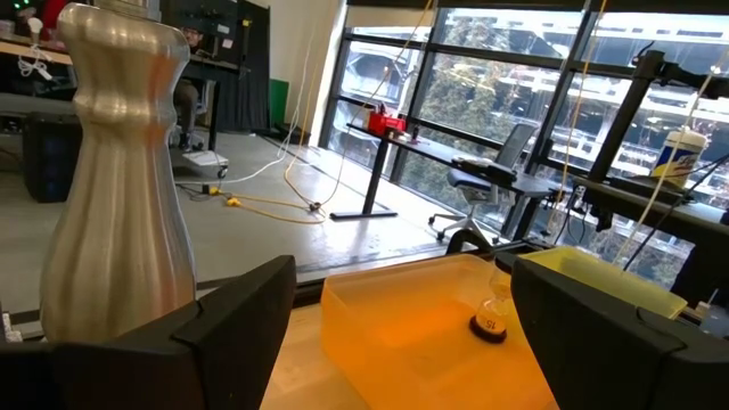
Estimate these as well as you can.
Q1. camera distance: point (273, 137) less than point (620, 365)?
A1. no

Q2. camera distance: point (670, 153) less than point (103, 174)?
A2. no

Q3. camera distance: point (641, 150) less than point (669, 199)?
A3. no

